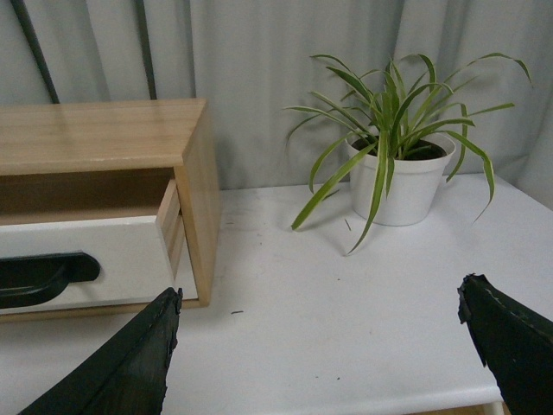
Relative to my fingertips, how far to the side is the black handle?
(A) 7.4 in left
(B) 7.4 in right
(A)
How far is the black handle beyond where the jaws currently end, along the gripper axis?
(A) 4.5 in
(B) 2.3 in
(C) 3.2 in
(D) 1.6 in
(A)
